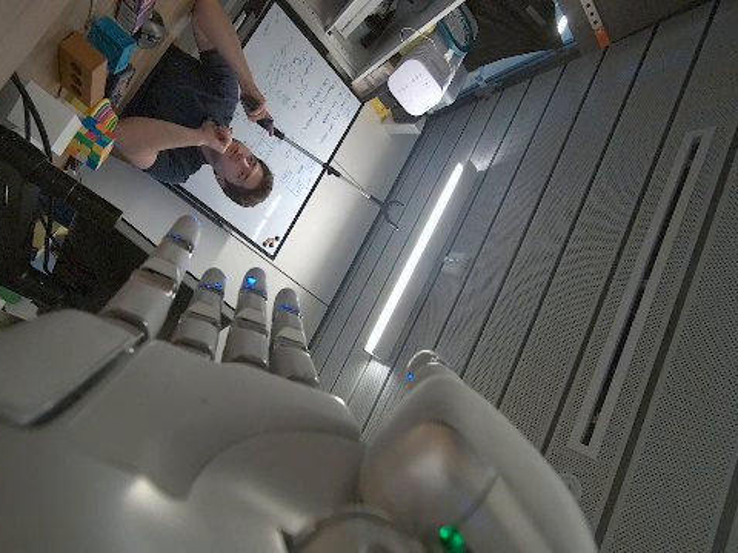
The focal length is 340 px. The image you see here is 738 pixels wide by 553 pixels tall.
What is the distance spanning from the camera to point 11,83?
1.289 ft

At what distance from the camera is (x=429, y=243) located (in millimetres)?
2065

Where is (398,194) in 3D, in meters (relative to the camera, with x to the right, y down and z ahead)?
(0.213, -0.590, 2.741)

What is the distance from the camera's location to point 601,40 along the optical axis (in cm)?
201.4

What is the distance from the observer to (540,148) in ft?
6.69

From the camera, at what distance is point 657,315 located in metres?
1.30

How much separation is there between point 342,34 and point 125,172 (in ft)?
5.26

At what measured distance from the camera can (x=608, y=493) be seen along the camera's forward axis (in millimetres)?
1119

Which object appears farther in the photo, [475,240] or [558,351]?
[475,240]

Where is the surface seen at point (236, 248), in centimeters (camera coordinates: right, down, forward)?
(-84.9, -16.7, 205.9)

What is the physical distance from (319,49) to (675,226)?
6.465 feet

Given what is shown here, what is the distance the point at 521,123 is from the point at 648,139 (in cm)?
71.3

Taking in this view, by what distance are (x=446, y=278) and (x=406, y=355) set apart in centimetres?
45.1

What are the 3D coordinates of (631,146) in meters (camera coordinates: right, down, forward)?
(1.105, -0.514, 1.685)

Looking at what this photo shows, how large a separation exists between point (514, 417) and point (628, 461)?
0.33m

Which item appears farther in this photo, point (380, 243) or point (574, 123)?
point (380, 243)

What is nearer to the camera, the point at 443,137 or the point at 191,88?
the point at 191,88

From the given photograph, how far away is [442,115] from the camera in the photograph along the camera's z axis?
295.0 centimetres

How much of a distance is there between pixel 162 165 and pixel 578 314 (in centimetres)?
166.9

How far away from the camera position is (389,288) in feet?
7.38

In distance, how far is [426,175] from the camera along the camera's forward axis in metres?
2.63

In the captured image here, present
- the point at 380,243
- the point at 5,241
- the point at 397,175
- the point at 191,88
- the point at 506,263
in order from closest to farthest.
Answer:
the point at 5,241 < the point at 191,88 < the point at 506,263 < the point at 380,243 < the point at 397,175

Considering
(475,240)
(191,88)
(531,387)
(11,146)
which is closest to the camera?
(11,146)
